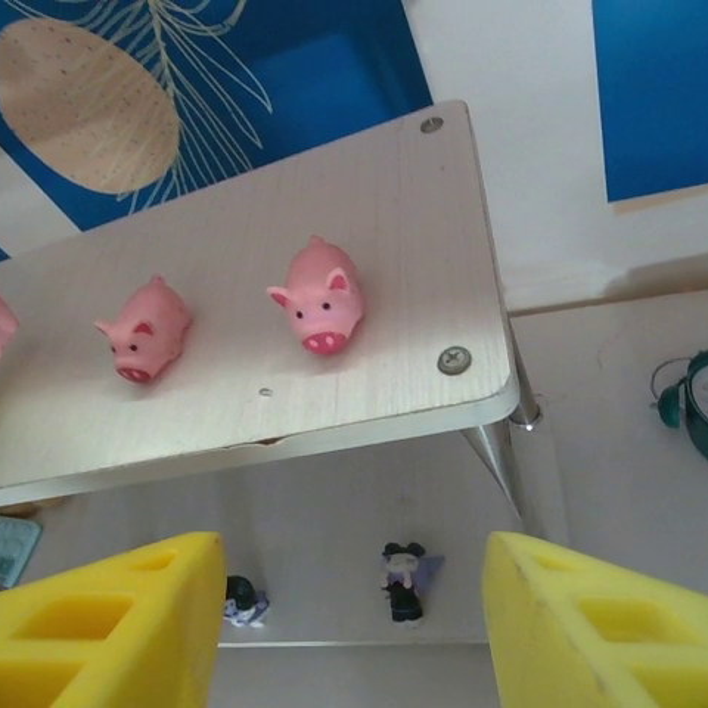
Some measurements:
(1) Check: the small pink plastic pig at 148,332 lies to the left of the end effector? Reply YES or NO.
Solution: YES
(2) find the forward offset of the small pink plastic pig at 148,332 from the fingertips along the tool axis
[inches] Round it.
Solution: 6 in
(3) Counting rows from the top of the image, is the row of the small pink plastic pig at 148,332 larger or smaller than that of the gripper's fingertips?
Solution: smaller
